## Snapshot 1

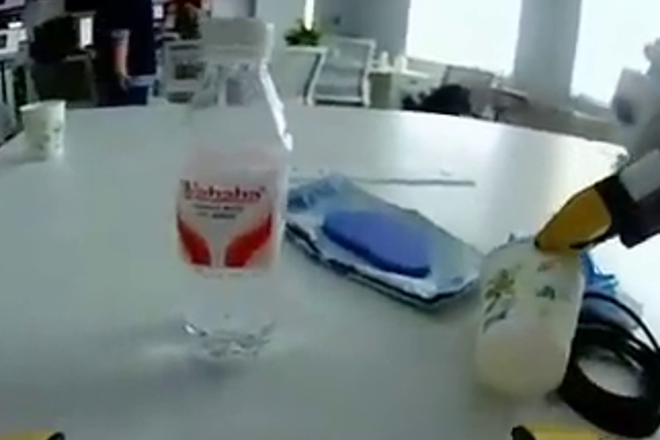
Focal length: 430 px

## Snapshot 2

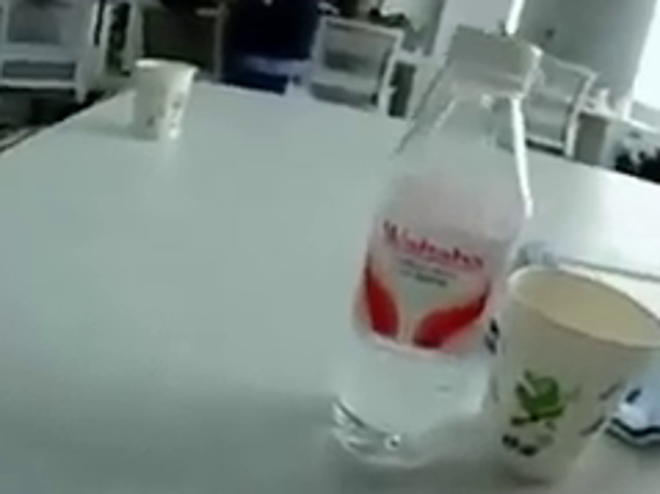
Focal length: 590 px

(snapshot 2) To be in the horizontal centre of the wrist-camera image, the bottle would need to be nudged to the left.
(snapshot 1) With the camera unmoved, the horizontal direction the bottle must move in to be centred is right.
